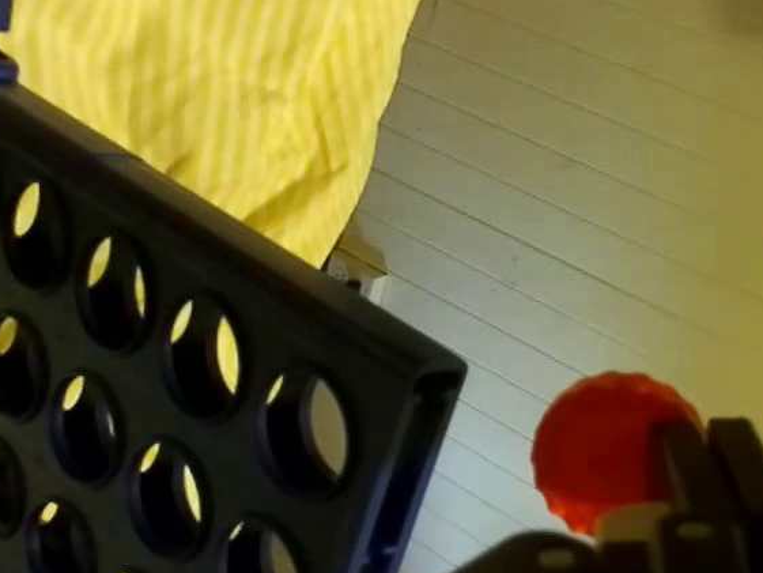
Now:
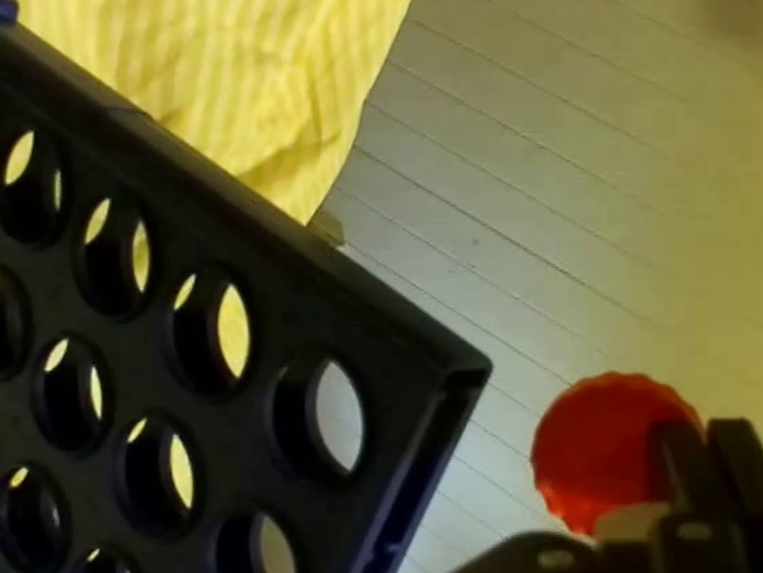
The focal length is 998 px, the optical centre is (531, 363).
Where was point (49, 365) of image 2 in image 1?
[67, 403]
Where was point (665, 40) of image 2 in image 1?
[685, 43]
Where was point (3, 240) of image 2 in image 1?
[15, 288]
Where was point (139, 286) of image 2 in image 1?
[141, 320]
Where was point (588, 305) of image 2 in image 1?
[630, 313]
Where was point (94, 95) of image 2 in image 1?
[86, 145]
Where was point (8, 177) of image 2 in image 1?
[18, 229]
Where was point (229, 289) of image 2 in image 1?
[221, 316]
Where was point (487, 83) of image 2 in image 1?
[513, 102]
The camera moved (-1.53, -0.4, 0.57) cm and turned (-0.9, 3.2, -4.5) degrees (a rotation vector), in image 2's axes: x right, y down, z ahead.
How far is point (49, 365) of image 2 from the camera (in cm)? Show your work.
Same point in image 1: (67, 403)
Lens distortion: small
With the camera's turn undone = (67, 403) rotated by (0.9, -3.2, 4.5) degrees = (-4, 348)
Parallax in x = -4 - 49 = -53 px
Pixels from centre = -4 - 531 = -535 px
Depth = (focal length × move right - pixels from centre × move ahead) / parallax = (998 × (-1.53) - (-535) × 0.57) / (-53) = (-1526.94 - (-304.95)) / (-53) = -1221.99 / (-53) = 23.1 cm
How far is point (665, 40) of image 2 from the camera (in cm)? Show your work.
Same point in image 1: (685, 43)
Lens distortion: small
With the camera's turn undone = (685, 43) rotated by (0.9, -3.2, 4.5) degrees = (654, 39)
Parallax in x = 654 - 665 = -11 px
Pixels from centre = 654 - 531 = 123 px
Depth = (focal length × move right - pixels from centre × move ahead) / parallax = (998 × (-1.53) - 123 × 0.57) / (-11) = (-1526.94 - 70.11) / (-11) = -1597.05 / (-11) = 145.2 cm
